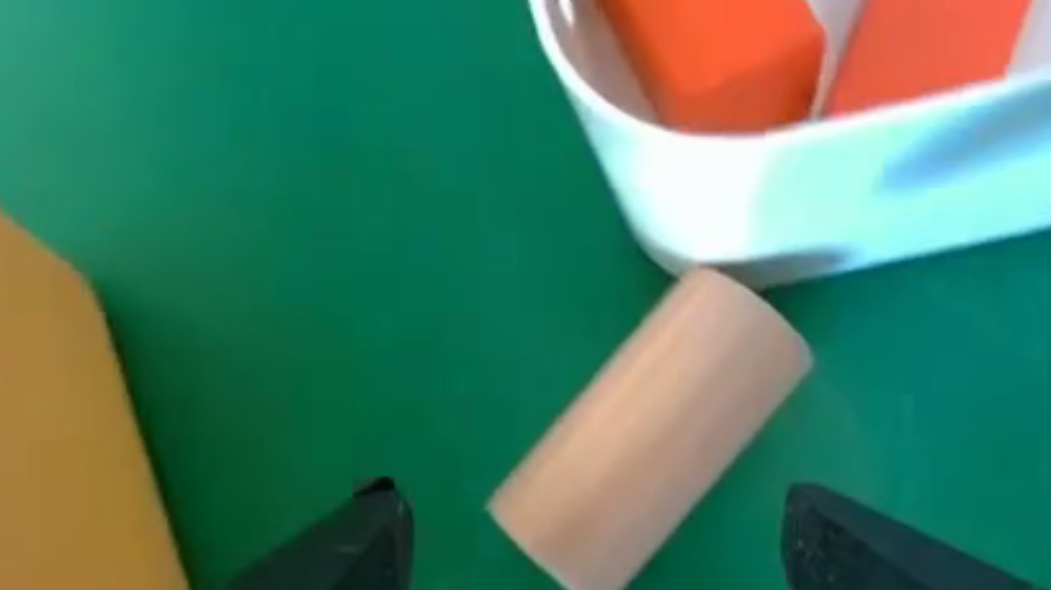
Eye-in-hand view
[INFO] the tan wooden cylinder at pixel (x=650, y=436) physical width: 32 mm
[INFO] the tan wooden cylinder at pixel (x=650, y=436) actual length: 67 mm
[INFO] depth to the tan wooden cylinder at pixel (x=650, y=436): 161 mm
